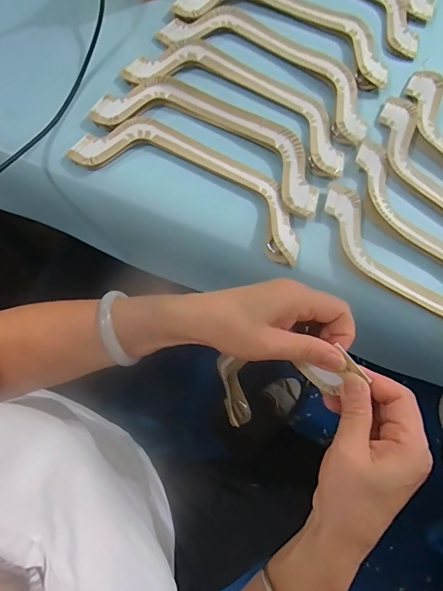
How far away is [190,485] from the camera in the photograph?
725 millimetres

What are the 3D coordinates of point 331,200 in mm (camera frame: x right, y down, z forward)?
(115, -99, 436)

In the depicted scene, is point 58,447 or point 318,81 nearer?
point 58,447

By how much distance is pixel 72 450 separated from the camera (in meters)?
0.254

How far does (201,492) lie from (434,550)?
0.693 meters

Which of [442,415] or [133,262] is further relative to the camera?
[442,415]

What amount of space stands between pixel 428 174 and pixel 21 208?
1.591 feet

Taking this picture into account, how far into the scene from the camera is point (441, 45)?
0.516 meters

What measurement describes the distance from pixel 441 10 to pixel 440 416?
36.40 inches

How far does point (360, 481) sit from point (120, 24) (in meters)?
0.540

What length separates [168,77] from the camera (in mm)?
461

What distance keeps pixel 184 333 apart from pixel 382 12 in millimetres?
478

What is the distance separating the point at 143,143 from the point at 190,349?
0.471 meters

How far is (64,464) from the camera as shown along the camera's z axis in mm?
239

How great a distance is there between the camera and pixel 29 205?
1.603 ft

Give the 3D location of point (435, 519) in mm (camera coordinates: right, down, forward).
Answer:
(561, 594, 1035)

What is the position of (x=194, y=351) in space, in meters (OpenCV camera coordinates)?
(-0.059, 0.120, 0.820)

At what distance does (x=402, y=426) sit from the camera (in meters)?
0.273

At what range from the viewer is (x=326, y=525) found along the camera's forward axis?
26.8 cm

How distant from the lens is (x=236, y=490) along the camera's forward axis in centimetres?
71.3

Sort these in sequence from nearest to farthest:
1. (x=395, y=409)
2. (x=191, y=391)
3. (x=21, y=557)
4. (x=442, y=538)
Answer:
(x=21, y=557), (x=395, y=409), (x=191, y=391), (x=442, y=538)

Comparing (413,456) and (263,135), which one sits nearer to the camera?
(413,456)

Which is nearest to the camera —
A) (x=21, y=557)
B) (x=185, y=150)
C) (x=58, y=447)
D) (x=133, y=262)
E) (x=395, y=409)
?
(x=21, y=557)
